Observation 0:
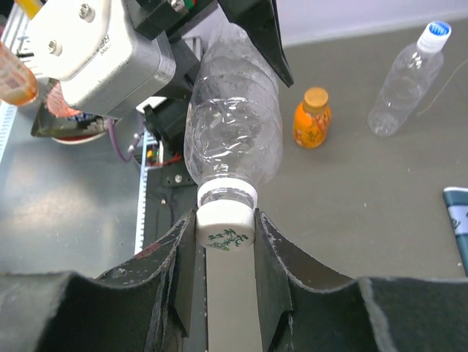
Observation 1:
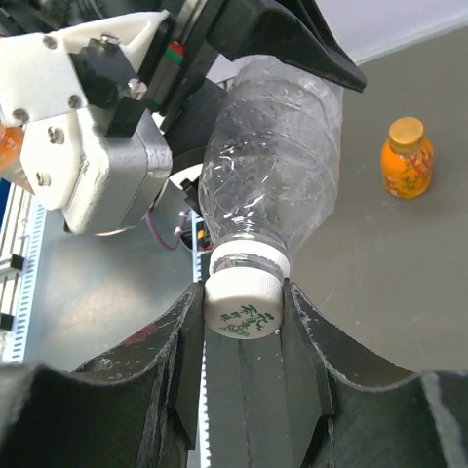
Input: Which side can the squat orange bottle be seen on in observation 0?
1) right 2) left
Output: 1
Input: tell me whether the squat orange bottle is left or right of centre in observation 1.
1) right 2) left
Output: 1
